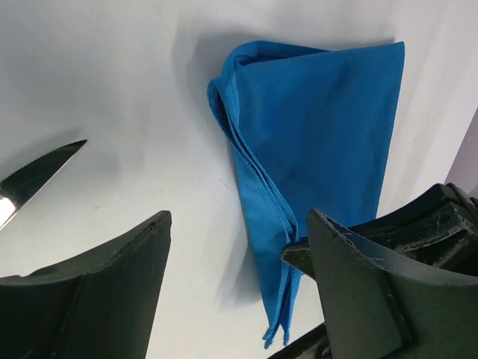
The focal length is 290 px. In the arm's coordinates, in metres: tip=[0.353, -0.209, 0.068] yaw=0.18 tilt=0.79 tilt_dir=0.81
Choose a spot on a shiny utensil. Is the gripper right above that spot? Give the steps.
Shiny utensil: pixel (20, 186)
Going straight down, the gripper lands at: (180, 176)
Offset right in the image ~ -0.081 m
Offset up in the image ~ 0.020 m, after correcting for the viewing angle (in raw pixels, the point is below the landing spot)
Image right, in the arm's axes = (cos(yaw), sin(yaw)) = (cos(0.18), sin(0.18)) = (0.984, 0.179)
Image up, in the arm's axes = (-sin(yaw), cos(yaw)) = (-0.179, 0.984)
Move = offset right * image right + offset up * image up = -0.081 * (0.984, 0.179) + 0.020 * (-0.179, 0.984) = (-0.083, 0.005) m
New position = tip + move = (0.353, -0.209) + (-0.083, 0.005) = (0.270, -0.204) m
Distance to move = sqrt((-0.083)**2 + 0.005**2) = 0.083 m
Lined up (within 0.02 m)? 0.083 >= 0.02, so no
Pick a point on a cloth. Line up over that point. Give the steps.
Cloth: pixel (304, 115)
Going straight down, the gripper lands at: (180, 176)
Offset right in the image ~ 0.115 m
Offset up in the image ~ 0.021 m
Image right, in the arm's axes = (cos(yaw), sin(yaw)) = (cos(0.18), sin(0.18)) = (0.984, 0.179)
Image up, in the arm's axes = (-sin(yaw), cos(yaw)) = (-0.179, 0.984)
Move = offset right * image right + offset up * image up = 0.115 * (0.984, 0.179) + 0.021 * (-0.179, 0.984) = (0.109, 0.041) m
New position = tip + move = (0.353, -0.209) + (0.109, 0.041) = (0.462, -0.168) m
Distance to move = sqrt(0.109**2 + 0.041**2) = 0.116 m
Lined up before the move (within 0.02 m)? 0.116 >= 0.02, so no
